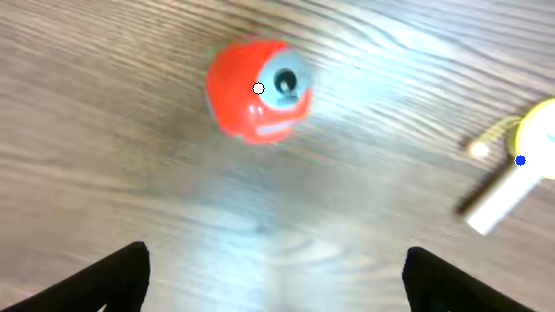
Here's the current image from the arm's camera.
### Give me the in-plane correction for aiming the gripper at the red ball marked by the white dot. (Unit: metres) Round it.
0.01 to the left, 0.04 up

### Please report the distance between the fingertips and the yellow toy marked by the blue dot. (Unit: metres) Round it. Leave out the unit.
0.19

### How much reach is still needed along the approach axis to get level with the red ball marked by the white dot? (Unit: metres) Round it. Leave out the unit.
0.06

